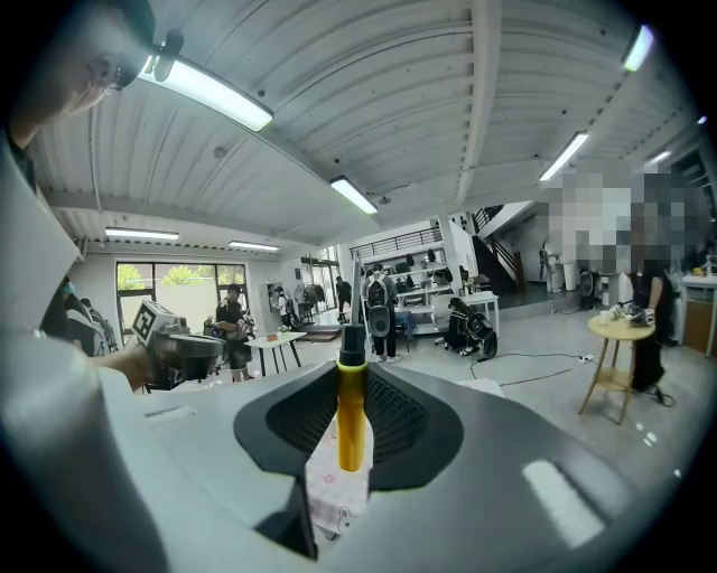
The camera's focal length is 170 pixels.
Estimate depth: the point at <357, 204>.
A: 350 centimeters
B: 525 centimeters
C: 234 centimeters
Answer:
C: 234 centimeters
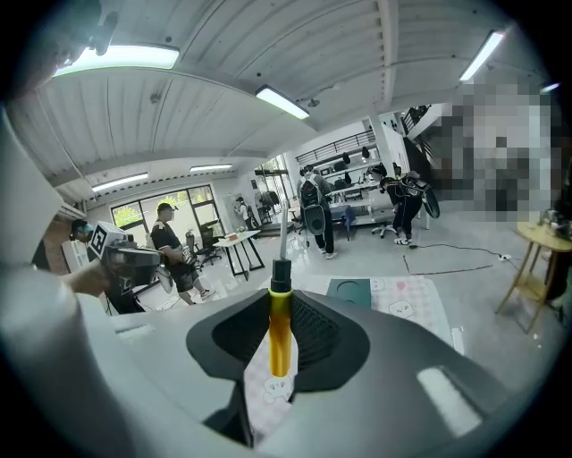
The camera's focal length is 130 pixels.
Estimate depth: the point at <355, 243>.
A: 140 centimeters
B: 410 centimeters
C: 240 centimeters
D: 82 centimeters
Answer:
C: 240 centimeters
